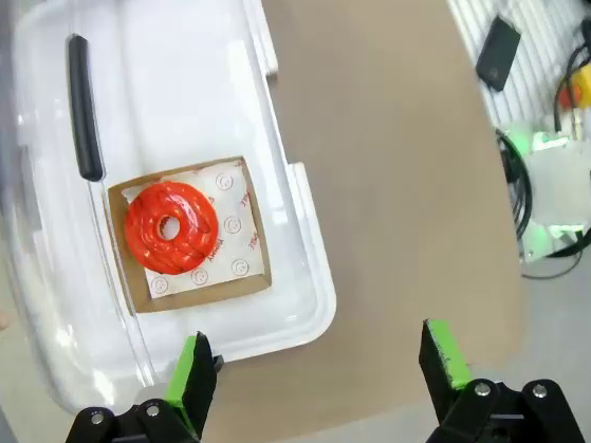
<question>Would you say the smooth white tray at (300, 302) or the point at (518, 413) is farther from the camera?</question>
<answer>It's the smooth white tray at (300, 302).</answer>
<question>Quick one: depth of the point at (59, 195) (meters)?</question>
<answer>The depth is 0.371 m.</answer>
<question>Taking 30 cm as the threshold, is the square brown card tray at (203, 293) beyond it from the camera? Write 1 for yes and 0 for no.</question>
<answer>1</answer>
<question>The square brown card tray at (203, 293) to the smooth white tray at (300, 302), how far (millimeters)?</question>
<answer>roughly 101 mm</answer>
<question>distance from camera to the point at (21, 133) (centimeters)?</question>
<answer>Close to 35.1 cm.</answer>
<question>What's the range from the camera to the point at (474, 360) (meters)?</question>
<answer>I'd estimate 0.431 m.</answer>
